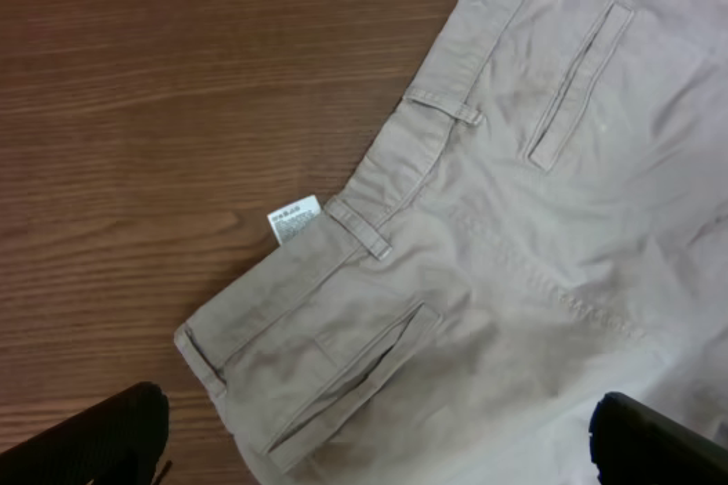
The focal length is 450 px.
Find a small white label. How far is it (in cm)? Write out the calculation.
Position in the image: (290, 219)
Opposite edges: (274, 229), (320, 207)
Apparent span = sqrt((320 - 274)^2 + (229 - 207)^2) = 51 px
True span: about 3.6 cm
Distance = focal length * true span / apparent span = 450 * 3.6 / 51 = 31.8 cm
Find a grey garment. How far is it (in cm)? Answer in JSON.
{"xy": [557, 254], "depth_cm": 32.3}
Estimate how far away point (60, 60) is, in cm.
32.2
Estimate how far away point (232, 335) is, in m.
0.314
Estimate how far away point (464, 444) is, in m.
0.313
